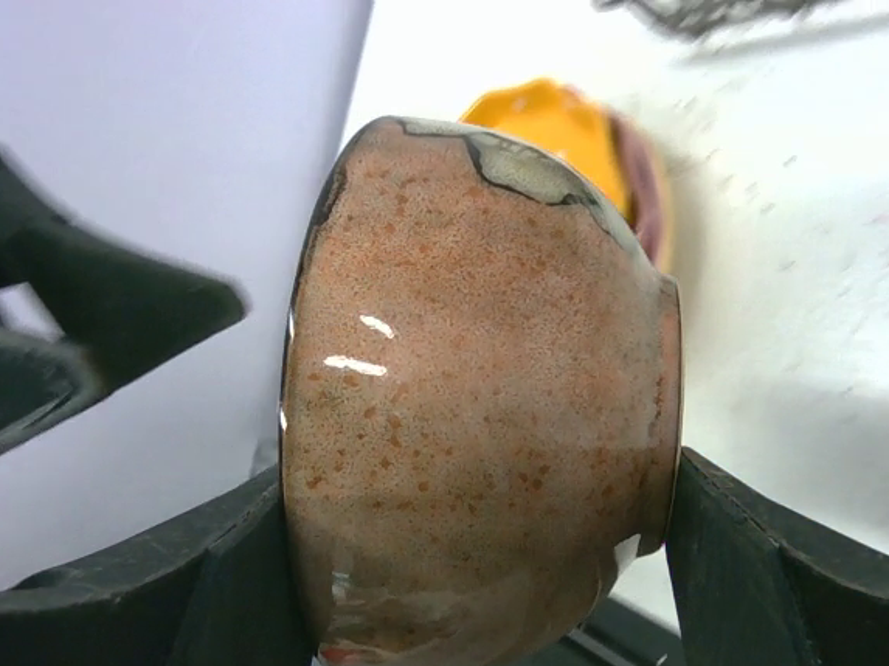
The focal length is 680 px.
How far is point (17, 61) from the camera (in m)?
0.561
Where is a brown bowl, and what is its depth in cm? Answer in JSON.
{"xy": [483, 395], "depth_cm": 10.4}
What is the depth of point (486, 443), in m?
0.104
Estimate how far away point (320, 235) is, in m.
0.109
